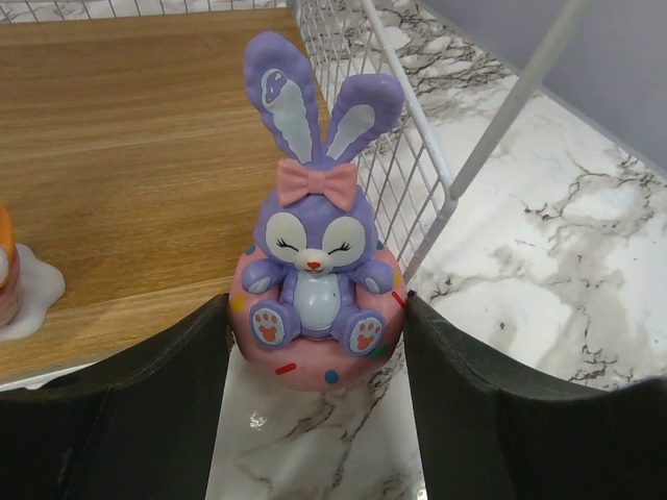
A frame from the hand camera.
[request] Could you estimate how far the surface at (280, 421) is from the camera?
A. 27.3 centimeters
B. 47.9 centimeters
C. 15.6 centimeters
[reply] C. 15.6 centimeters
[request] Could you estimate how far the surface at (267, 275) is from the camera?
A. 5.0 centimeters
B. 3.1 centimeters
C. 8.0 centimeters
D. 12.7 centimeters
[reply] D. 12.7 centimeters
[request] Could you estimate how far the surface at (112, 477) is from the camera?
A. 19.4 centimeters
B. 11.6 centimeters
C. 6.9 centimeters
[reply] C. 6.9 centimeters
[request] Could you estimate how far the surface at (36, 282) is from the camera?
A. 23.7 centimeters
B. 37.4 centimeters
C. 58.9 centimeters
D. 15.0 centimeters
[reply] D. 15.0 centimeters
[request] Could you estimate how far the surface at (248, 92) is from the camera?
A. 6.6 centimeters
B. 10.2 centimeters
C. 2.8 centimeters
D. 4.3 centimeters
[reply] B. 10.2 centimeters
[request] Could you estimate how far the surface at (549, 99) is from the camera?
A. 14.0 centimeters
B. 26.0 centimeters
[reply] B. 26.0 centimeters
